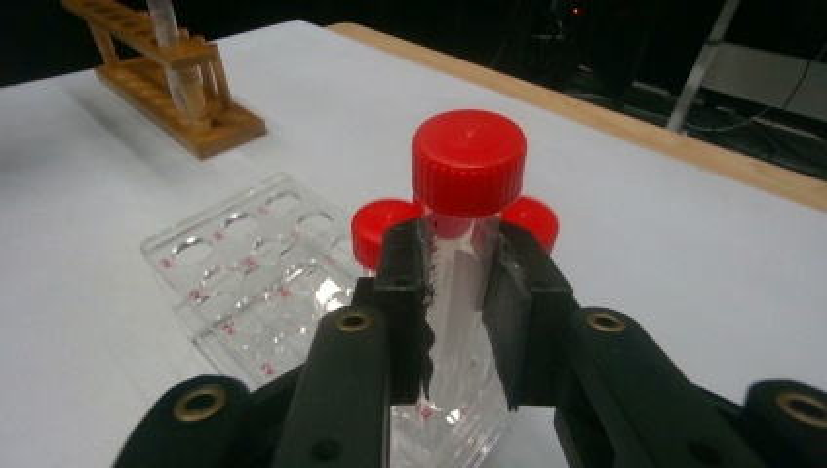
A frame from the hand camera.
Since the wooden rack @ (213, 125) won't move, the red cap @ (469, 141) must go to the left in the image to meet it.
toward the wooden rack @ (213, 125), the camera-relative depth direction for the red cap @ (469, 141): farther
